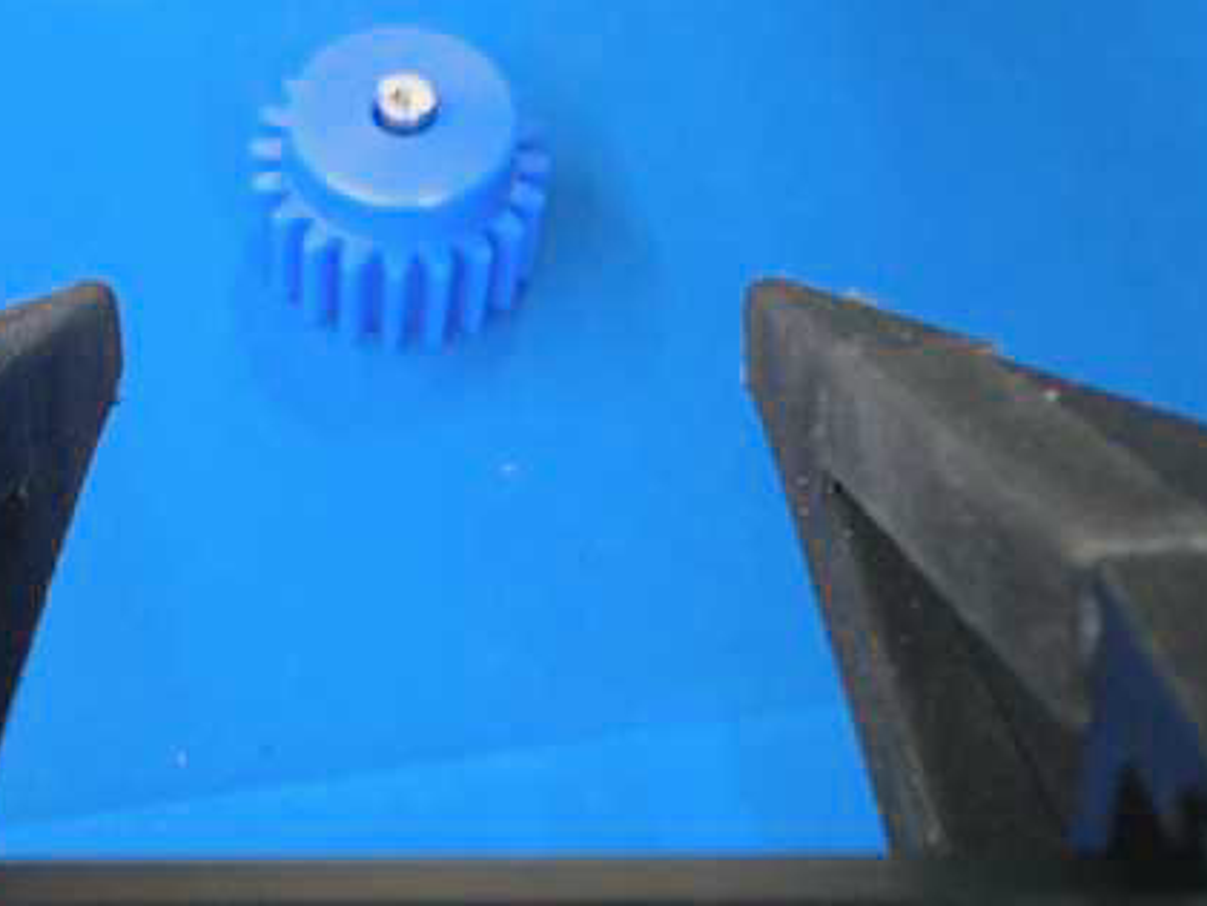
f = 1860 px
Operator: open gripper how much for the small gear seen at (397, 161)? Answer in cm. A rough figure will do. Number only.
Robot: 6
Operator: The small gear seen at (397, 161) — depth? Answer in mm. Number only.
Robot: 378
